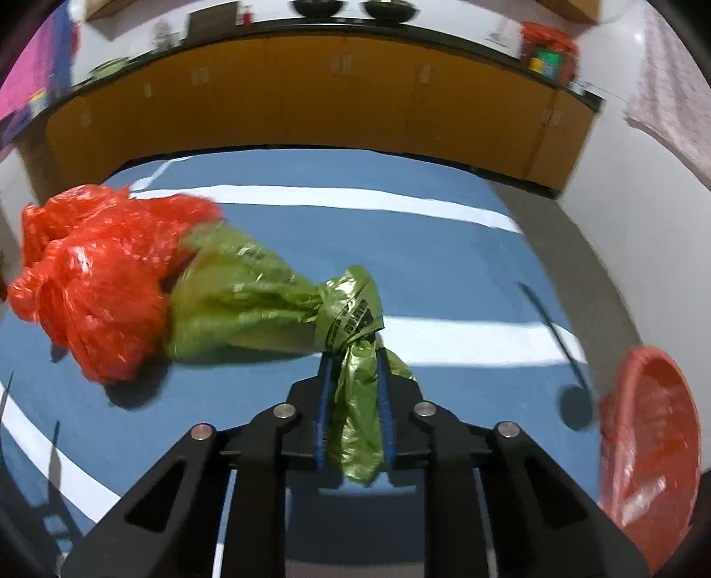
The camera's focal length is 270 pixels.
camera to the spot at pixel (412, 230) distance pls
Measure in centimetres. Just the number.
20.8

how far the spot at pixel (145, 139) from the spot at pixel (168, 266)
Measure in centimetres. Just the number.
184.5

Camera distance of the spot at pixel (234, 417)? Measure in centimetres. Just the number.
11.0

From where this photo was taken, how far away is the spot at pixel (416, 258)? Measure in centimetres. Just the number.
18.7

